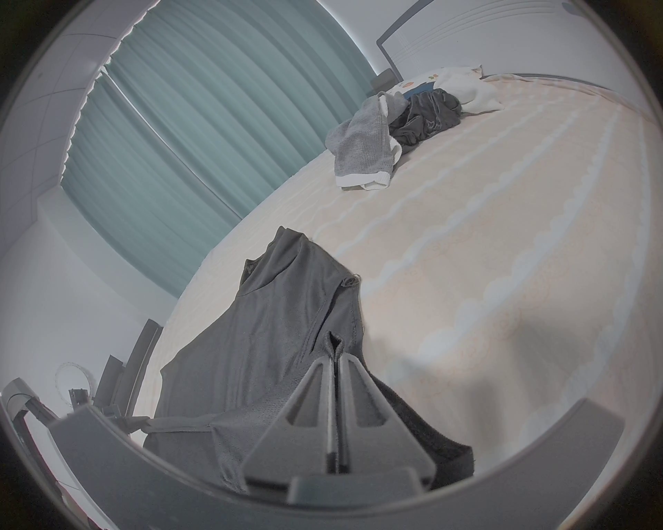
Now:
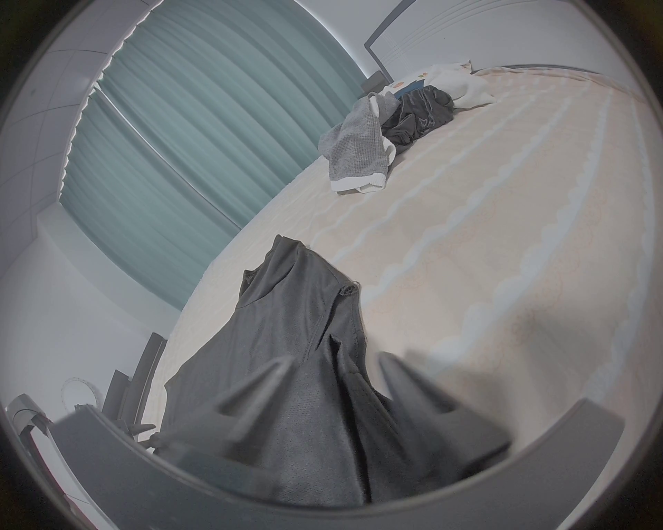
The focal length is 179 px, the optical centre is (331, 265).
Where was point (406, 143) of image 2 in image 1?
[412, 144]
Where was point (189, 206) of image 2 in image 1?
[191, 194]
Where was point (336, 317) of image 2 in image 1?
[336, 307]
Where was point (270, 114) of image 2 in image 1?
[277, 105]
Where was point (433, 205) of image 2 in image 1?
[434, 206]
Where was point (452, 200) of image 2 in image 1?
[452, 202]
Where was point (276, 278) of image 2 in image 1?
[278, 269]
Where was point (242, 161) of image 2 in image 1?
[247, 151]
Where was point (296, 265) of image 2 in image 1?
[299, 257]
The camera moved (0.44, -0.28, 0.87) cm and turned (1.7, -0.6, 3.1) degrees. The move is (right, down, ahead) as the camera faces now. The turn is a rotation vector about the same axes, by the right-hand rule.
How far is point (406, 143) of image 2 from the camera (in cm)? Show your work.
In image 1: (412, 144)
Lens distortion: too large to triangulate
Depth by eye ≈ 29.6 cm
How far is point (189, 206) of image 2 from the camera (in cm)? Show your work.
In image 1: (191, 194)
Lens distortion: too large to triangulate
Depth by eye ≈ 134.1 cm
